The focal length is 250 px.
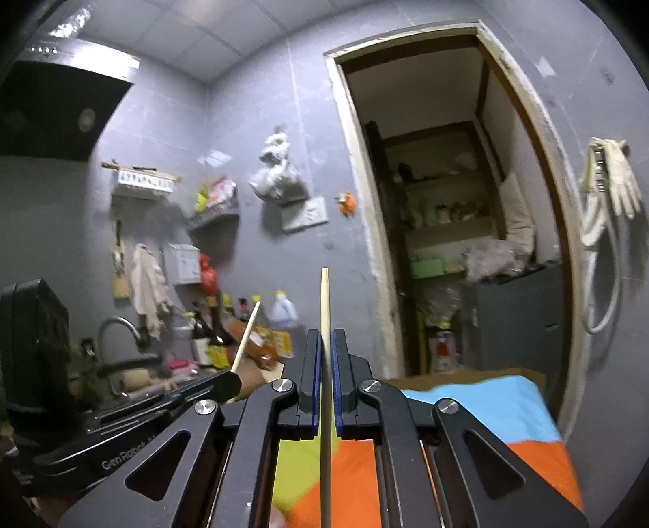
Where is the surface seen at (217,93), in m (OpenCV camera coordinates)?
(-0.605, -1.030, 1.083)

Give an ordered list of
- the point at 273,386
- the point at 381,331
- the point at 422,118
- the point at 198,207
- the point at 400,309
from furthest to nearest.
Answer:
the point at 422,118, the point at 198,207, the point at 400,309, the point at 381,331, the point at 273,386

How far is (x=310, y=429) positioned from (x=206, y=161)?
1.34 metres

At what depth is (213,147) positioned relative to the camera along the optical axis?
3.524 feet

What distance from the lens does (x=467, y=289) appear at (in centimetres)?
112.5

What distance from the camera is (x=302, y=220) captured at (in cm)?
85.8

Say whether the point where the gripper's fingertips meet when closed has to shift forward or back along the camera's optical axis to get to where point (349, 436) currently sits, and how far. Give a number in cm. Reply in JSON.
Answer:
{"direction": "back", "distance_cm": 6.2}

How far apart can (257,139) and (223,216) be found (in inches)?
14.40

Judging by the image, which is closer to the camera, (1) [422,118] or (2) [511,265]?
(2) [511,265]

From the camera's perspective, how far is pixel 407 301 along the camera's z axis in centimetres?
148.3

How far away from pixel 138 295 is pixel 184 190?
54.8 centimetres

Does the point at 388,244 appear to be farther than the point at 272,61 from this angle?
No

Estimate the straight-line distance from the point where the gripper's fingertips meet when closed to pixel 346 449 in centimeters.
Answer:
30.5

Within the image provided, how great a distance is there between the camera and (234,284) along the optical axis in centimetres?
101.9

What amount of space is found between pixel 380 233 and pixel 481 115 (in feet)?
5.24

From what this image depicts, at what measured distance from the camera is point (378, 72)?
4.175 ft

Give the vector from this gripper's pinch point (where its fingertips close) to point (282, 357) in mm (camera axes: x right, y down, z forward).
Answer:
(-139, 262, 692)

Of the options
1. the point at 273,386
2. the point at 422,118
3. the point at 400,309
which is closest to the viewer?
the point at 273,386

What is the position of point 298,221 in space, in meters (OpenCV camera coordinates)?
(-0.083, -0.175, 0.865)

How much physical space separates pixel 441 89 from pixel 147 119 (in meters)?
1.99

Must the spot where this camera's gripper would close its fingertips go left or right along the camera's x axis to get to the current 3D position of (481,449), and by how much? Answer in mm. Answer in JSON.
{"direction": "right", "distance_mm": 44}

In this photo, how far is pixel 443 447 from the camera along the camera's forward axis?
2.03 inches

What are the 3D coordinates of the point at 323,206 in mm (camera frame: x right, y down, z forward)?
(5, -218, 824)

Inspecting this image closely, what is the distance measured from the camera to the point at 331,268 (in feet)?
2.72

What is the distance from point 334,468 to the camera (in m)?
0.28

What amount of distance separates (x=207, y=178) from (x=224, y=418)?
126.2 centimetres

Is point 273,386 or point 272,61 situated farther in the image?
point 272,61
